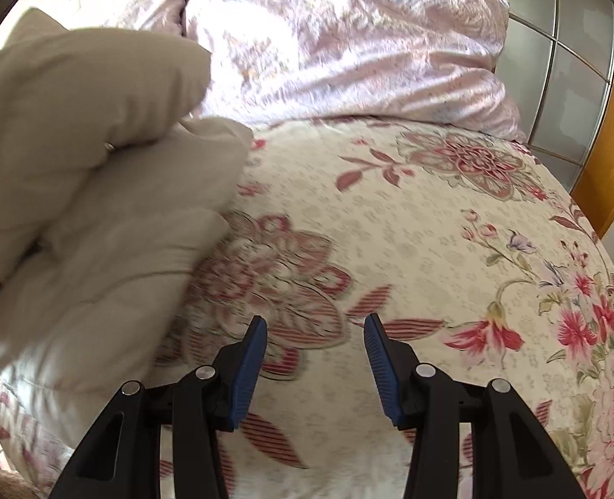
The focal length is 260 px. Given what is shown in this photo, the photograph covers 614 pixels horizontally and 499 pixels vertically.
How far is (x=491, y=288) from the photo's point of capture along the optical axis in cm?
14.1

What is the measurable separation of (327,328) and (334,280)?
32 millimetres

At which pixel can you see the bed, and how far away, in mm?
[353,220], 189 mm

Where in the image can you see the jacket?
[83,200]

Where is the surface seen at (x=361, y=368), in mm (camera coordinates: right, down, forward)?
(27, 59, 118)

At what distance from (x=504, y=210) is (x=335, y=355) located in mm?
205

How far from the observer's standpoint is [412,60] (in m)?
0.26

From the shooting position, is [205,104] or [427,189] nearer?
[427,189]

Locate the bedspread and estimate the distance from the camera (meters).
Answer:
(424, 243), 0.170 meters

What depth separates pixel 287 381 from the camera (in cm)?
11.7

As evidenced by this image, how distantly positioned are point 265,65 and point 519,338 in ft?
1.36

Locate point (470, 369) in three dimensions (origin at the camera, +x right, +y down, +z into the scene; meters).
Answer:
(0.087, 0.064, 0.110)

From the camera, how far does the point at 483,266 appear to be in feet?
0.50

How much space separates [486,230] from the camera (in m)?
0.18

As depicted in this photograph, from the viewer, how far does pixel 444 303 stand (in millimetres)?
138

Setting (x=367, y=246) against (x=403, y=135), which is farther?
(x=403, y=135)

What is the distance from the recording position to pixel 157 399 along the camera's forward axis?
0.213 feet

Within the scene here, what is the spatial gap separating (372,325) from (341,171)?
6.53 inches

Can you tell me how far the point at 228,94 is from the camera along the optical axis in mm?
332

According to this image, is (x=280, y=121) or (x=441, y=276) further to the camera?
(x=280, y=121)
